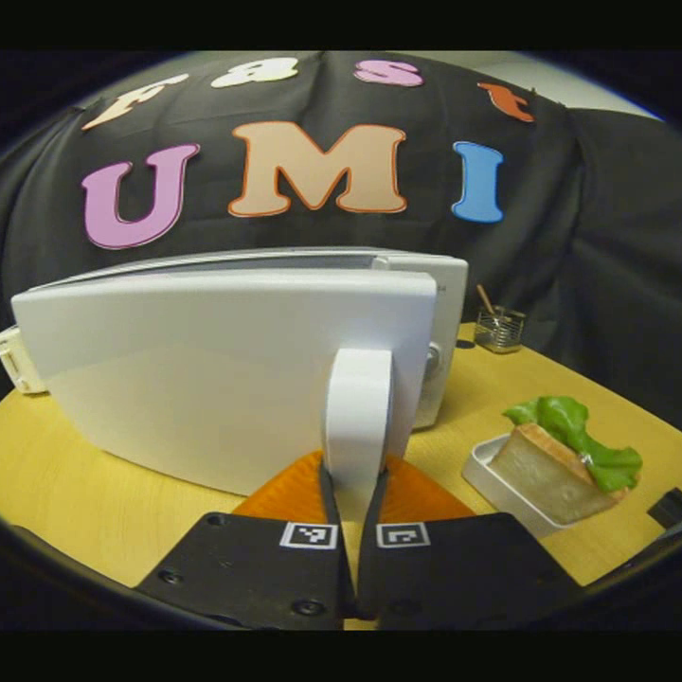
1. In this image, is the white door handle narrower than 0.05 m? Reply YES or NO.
YES.
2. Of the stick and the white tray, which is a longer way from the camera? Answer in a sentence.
Out of the stick and the white tray, the one further from the camera is the stick.
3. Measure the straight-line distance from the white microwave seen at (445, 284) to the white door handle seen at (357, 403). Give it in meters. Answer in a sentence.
The vector from the white microwave to the white door handle has a length of 0.185 m.
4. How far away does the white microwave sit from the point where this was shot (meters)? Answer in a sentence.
From the viewpoint of this photo, the white microwave is 0.251 m away.
